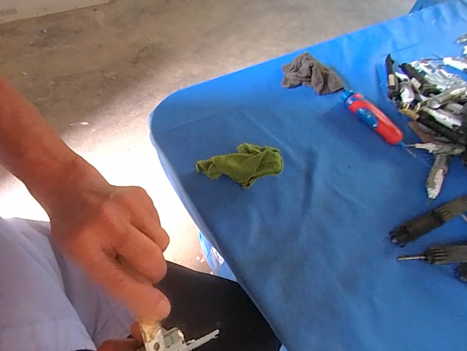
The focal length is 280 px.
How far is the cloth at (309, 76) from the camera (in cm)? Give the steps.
Edge pixels: (281, 68), (343, 81)
Physical size parallel to the image plane ≈ 12.3 cm
Apparent size = √((343 - 281)² + (81 - 68)²) = 63 px
Distance = focal length · physical size / apparent size = 280 · 12.3 / 63 = 54.7 cm
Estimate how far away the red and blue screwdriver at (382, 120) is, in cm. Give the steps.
Edge pixels: (342, 93), (415, 155)
Physical size parallel to the image plane ≈ 16.8 cm
Apparent size = √((415 - 342)² + (155 - 93)²) = 96 px
Distance = focal length · physical size / apparent size = 280 · 16.8 / 96 = 49.0 cm
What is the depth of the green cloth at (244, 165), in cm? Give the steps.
Edge pixels: (210, 179), (280, 151)
Physical size parallel to the image plane ≈ 10.6 cm
Apparent size = √((280 - 210)² + (179 - 151)²) = 75 px
Distance = focal length · physical size / apparent size = 280 · 10.6 / 75 = 39.6 cm
